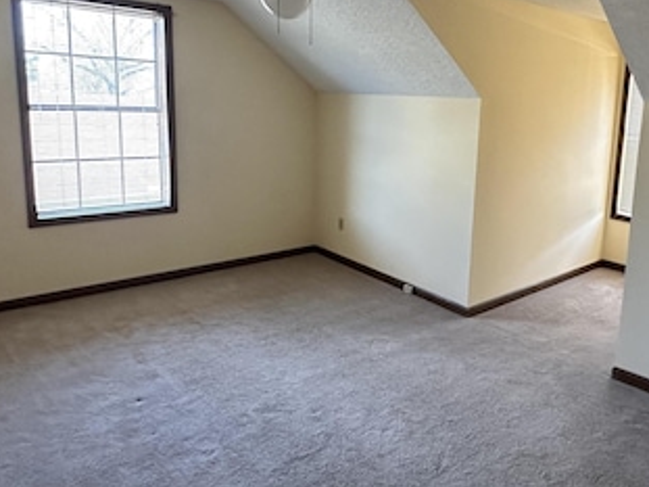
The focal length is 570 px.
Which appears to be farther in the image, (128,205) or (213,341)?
(128,205)

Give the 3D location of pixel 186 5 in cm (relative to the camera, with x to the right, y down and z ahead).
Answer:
(-103, -186, 443)

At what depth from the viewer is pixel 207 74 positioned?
15.4 ft

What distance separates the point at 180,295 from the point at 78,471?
2.05m

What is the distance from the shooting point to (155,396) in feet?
10.3

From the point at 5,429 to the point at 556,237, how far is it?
384 cm

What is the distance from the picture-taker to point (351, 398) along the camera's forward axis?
3.03 meters

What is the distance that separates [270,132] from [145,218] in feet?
4.23

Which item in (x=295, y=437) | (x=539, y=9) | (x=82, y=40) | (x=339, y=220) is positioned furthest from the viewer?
(x=339, y=220)

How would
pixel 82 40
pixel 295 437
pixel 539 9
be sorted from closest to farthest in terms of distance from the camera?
1. pixel 295 437
2. pixel 539 9
3. pixel 82 40

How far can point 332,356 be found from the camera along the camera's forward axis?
349 cm

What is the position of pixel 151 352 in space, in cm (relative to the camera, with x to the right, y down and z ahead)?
(-98, 62, 362)

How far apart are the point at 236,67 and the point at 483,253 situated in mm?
2569

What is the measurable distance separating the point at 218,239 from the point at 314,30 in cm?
199

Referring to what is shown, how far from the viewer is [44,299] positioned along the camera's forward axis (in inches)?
172

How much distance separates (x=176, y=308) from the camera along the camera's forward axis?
4294 millimetres

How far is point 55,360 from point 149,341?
1.62 ft

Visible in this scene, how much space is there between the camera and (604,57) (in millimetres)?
4362

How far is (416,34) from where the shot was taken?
133 inches

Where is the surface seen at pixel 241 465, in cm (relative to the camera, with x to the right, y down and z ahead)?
(-32, 91, 256)

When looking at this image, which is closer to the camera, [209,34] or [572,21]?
[572,21]

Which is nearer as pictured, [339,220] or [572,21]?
[572,21]

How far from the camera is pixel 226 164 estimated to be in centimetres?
498
